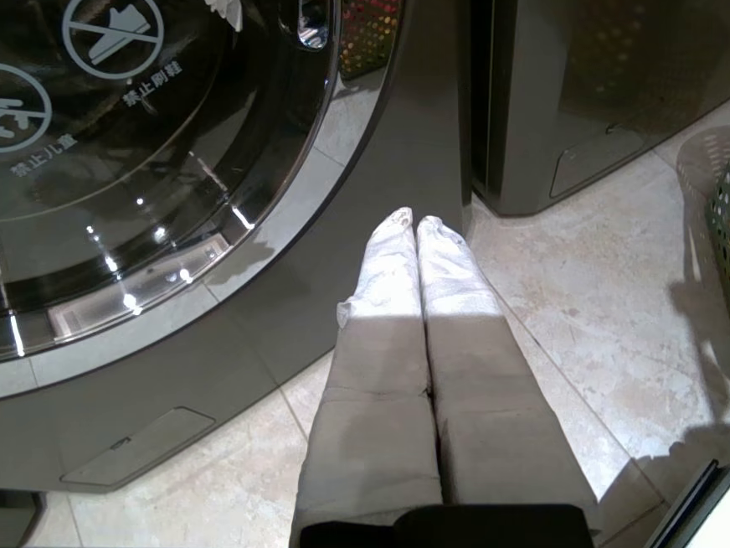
Estimate the distance between the camera and point (416, 114). (in centimeters) Round it. Answer in JSON. -> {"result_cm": 51}
Depth estimate for point (371, 201), please. (in centimeters) Round it. Answer in JSON. -> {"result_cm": 56}
Point (102, 230) — depth in centimeters? Round it. Answer in JSON. -> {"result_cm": 39}
As seen in the photo, which lies farther from the camera: point (329, 40) or point (100, 428)? Answer in JSON. -> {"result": "point (100, 428)"}
At what distance from the camera does point (547, 328) appear in centimeters? Round it. Answer in JSON. -> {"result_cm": 78}
How far away does point (273, 421) sit from the point where this was shot in centimeters? Round it. Answer in JSON. -> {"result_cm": 80}
